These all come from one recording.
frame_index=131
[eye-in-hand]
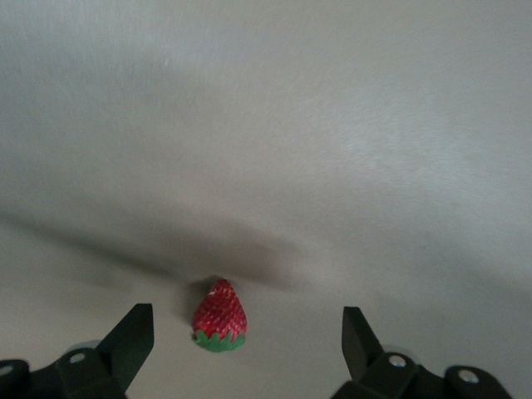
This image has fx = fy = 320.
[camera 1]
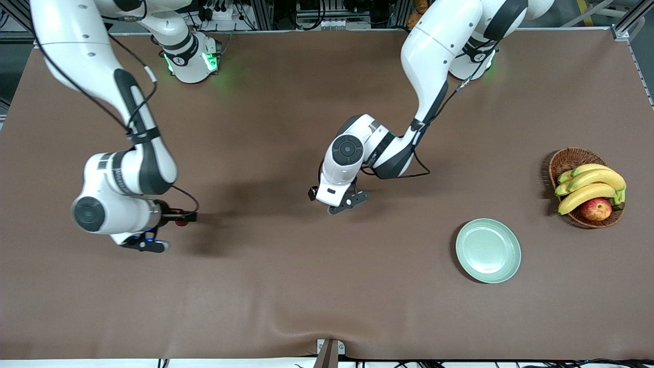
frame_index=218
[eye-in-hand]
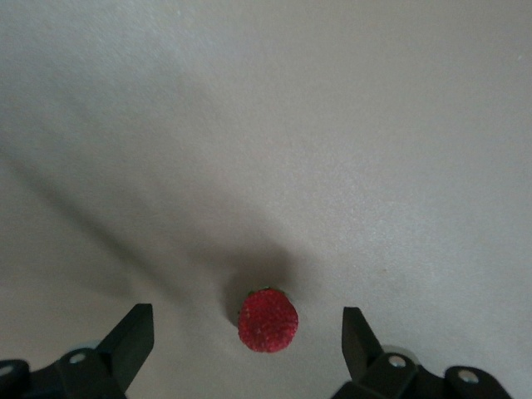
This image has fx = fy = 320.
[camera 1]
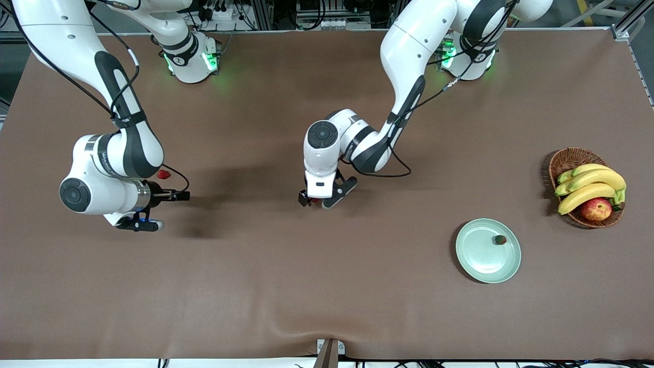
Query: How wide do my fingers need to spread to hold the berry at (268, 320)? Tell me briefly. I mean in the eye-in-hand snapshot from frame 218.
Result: Width-wise, the berry at (268, 320) comes in at 2.9 centimeters.
